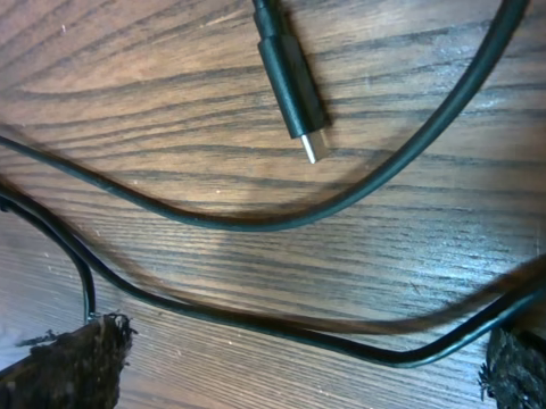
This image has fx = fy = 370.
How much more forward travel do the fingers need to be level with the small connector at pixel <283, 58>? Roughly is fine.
0.02 m
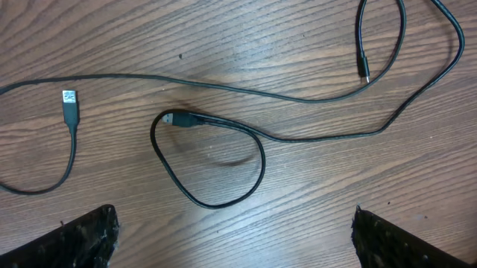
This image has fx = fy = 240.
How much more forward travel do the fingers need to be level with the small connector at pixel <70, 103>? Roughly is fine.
0.18 m
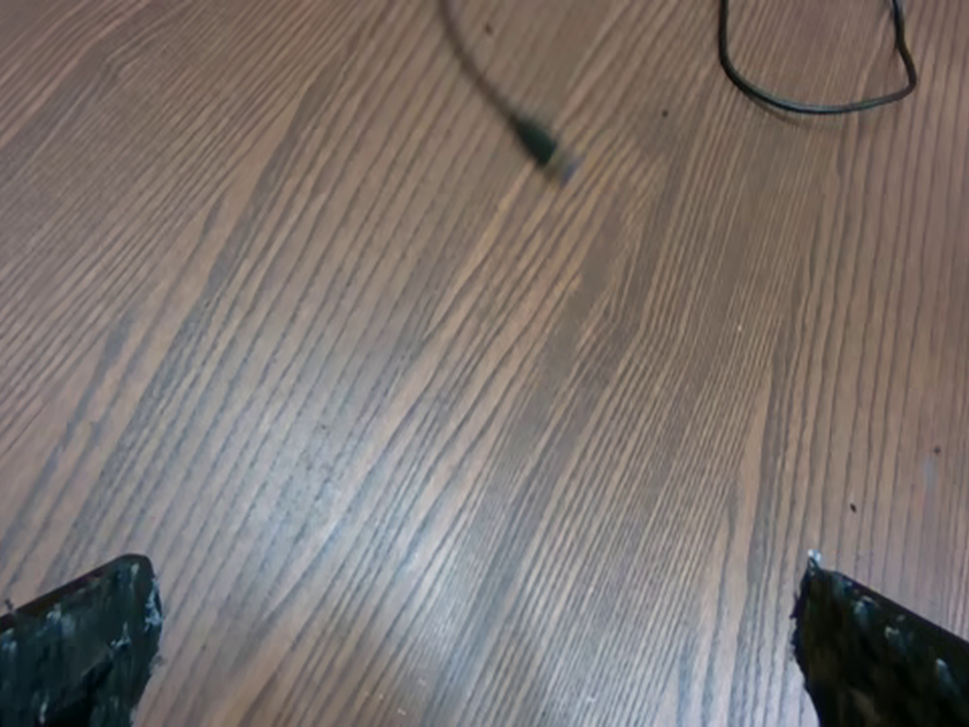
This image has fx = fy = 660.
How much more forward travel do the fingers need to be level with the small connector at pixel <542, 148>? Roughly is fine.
0.31 m
